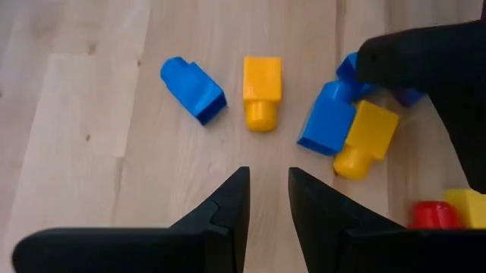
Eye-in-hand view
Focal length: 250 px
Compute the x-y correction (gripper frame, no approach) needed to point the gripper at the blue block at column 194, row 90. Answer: left: 52 millimetres and up: 24 millimetres
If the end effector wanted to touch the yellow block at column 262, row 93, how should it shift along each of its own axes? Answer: right: 3 millimetres, up: 22 millimetres and forward: 102 millimetres
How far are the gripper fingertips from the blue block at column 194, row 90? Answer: around 118 millimetres
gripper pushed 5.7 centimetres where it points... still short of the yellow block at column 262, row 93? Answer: yes
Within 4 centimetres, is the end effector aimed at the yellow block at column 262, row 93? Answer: yes
